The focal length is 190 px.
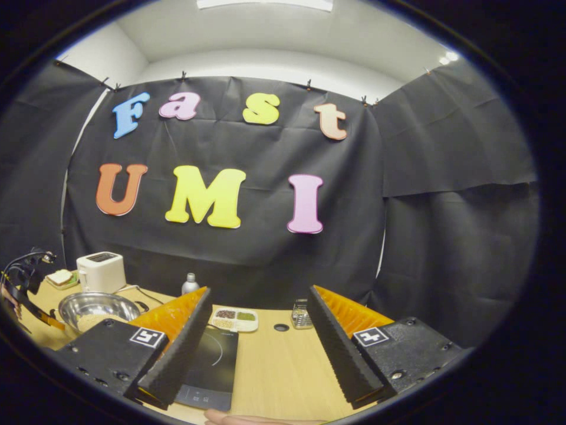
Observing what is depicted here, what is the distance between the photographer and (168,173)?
31.08 inches

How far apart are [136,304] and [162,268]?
0.27 meters

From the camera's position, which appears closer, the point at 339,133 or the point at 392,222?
the point at 392,222

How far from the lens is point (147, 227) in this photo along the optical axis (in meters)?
0.73

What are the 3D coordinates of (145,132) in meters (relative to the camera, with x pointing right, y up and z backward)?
(-0.751, 0.528, -0.765)

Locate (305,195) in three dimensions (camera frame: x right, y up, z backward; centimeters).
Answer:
(10.5, 8.9, -88.4)

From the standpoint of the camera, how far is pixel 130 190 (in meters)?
0.72

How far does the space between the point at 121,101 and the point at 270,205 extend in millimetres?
1383

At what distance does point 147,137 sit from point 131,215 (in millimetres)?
498

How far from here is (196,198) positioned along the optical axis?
32.34 inches

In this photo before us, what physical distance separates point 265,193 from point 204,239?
0.37 metres

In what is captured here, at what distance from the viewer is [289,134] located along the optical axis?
0.94 meters

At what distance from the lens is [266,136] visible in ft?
3.03

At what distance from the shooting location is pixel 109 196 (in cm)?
67.6

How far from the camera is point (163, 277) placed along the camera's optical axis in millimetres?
727

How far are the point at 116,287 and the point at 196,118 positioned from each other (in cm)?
105.4

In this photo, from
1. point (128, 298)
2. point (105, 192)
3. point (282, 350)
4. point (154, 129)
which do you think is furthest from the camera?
point (154, 129)

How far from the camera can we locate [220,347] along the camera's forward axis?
35.1 centimetres

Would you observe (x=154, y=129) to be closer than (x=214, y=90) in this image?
Yes

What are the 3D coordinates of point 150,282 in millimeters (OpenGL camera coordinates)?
(-643, -397, -708)

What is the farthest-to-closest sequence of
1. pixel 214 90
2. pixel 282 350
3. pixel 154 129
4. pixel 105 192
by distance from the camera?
pixel 214 90 → pixel 154 129 → pixel 105 192 → pixel 282 350

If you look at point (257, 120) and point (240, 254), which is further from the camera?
point (257, 120)

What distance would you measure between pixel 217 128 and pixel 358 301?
1296 mm
